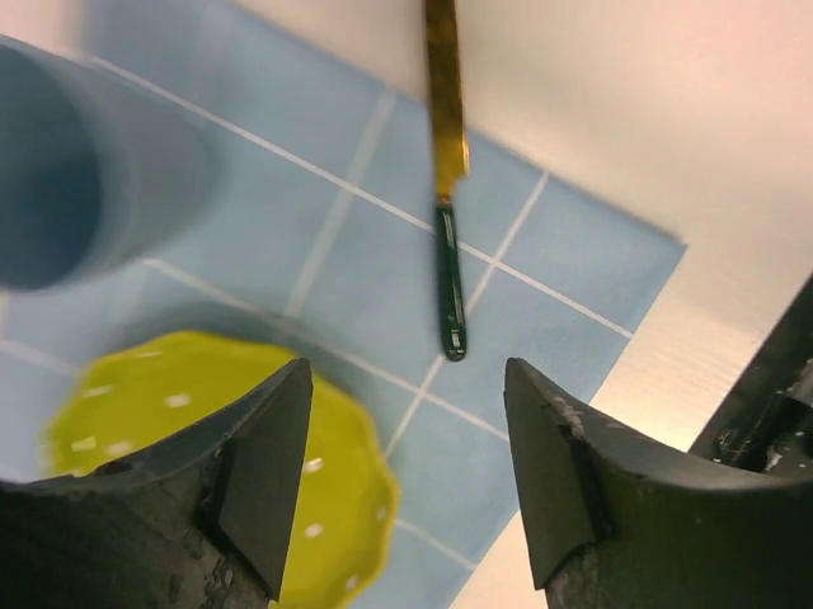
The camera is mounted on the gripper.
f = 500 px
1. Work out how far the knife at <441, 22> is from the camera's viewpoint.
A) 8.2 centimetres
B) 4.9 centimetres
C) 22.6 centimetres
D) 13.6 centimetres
C
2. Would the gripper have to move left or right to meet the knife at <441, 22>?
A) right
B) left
A
